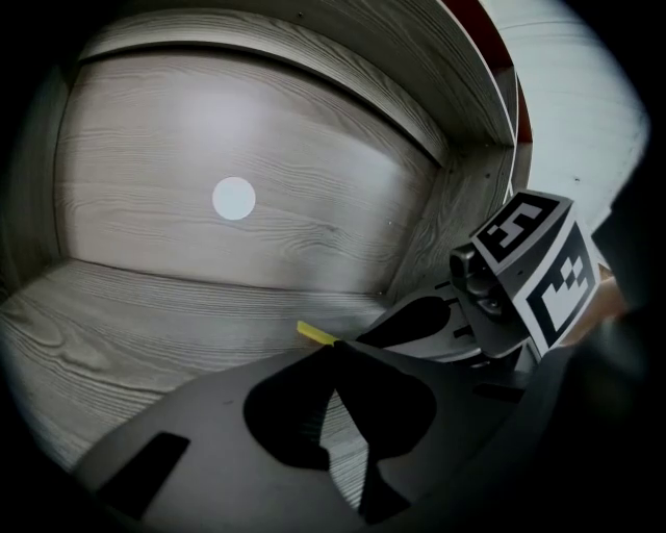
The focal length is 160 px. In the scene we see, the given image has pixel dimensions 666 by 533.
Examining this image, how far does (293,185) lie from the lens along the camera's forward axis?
17.0cm

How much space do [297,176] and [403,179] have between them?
0.546ft

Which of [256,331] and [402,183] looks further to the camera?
[402,183]

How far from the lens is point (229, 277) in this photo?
184 millimetres

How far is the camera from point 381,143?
7.12 inches

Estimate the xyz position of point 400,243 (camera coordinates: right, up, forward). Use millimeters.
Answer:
(130, 38, 275)

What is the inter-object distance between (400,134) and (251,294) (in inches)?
12.08

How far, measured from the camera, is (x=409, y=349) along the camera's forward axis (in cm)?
9.7

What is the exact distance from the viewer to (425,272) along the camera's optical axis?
0.814 ft

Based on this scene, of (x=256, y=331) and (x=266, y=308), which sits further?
(x=266, y=308)

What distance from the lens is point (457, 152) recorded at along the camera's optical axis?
0.196m

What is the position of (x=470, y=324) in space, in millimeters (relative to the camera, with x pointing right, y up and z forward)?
(90, -39, 77)

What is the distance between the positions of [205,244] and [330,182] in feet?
0.554

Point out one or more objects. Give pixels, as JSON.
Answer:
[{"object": "back panel", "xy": [156, 156]}]

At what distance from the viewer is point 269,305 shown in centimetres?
18.0

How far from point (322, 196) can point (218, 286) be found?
17.5cm

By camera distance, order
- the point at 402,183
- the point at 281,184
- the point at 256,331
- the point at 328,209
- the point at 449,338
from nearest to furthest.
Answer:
the point at 449,338 < the point at 256,331 < the point at 281,184 < the point at 328,209 < the point at 402,183

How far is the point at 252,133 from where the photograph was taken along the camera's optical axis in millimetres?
126
